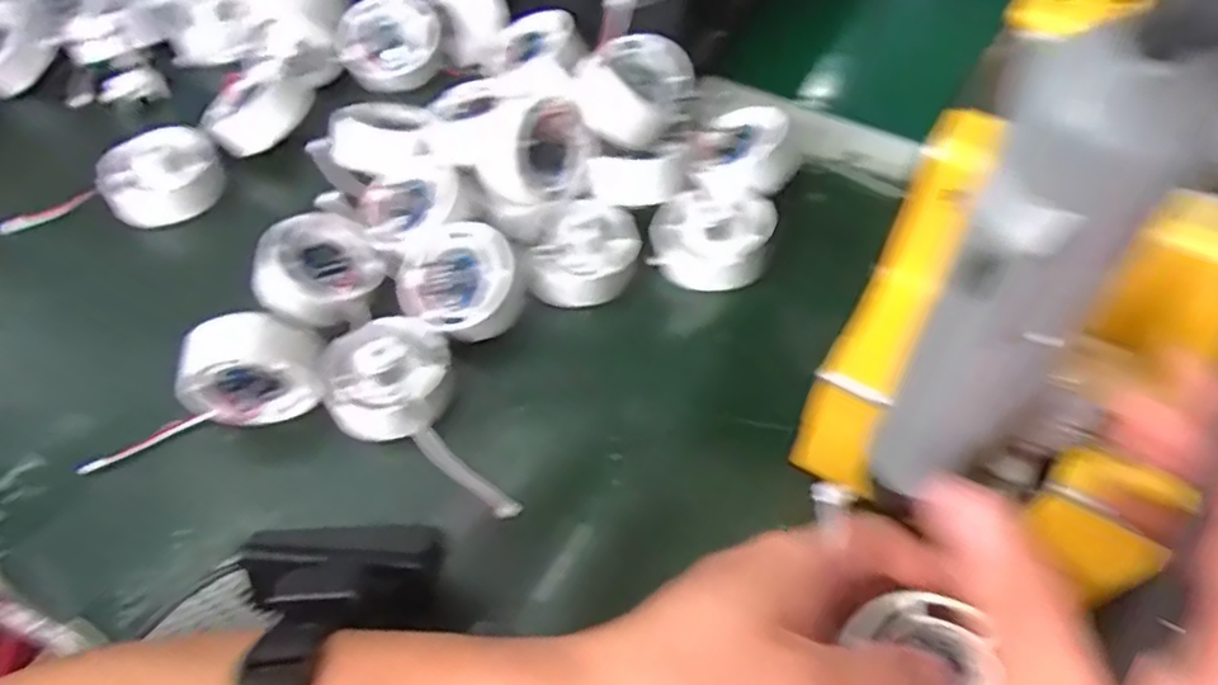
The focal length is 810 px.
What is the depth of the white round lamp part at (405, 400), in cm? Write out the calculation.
Endpoints: (407, 317), (498, 518)
Physical size ≈ 10.0 cm
Size in the image = √((498 - 407)² + (518 - 317)²) = 221 px
Depth = focal length × physical size / size in the image = 810 × 10.0 / 221 = 36.7 cm
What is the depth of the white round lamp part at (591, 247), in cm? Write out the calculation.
Endpoints: (524, 253), (640, 253)
Physical size ≈ 6.0 cm
Size in the image = 640 - 524 = 116 px
Depth = focal length × physical size / size in the image = 810 × 6.0 / 116 = 41.9 cm
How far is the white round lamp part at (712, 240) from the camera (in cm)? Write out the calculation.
Endpoints: (648, 227), (776, 227)
Physical size ≈ 6.7 cm
Size in the image = 776 - 648 = 128 px
Depth = focal length × physical size / size in the image = 810 × 6.7 / 128 = 42.4 cm
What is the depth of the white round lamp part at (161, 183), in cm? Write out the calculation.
Endpoints: (95, 178), (227, 178)
Physical size ≈ 7.9 cm
Size in the image = 227 - 95 = 132 px
Depth = focal length × physical size / size in the image = 810 × 7.9 / 132 = 48.5 cm
